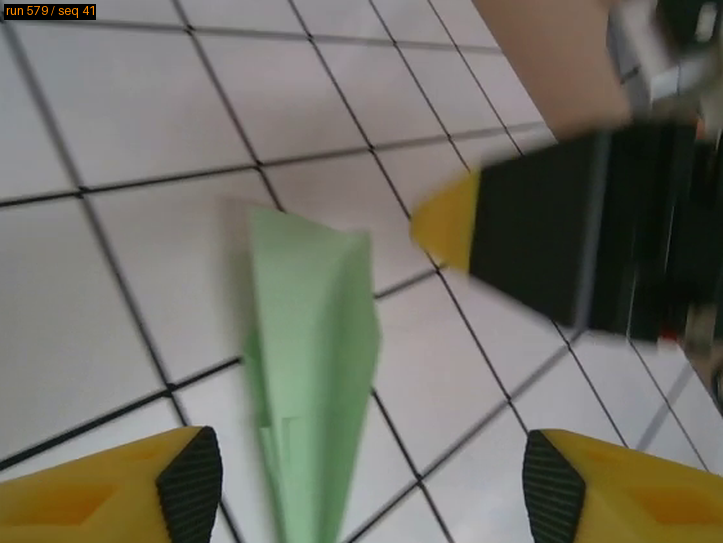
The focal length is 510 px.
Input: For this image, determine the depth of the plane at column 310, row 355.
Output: In camera coordinates, the plane at column 310, row 355 has a depth of 268 millimeters.
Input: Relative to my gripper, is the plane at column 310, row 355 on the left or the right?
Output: With the gripper as reference, the plane at column 310, row 355 sits to the left.
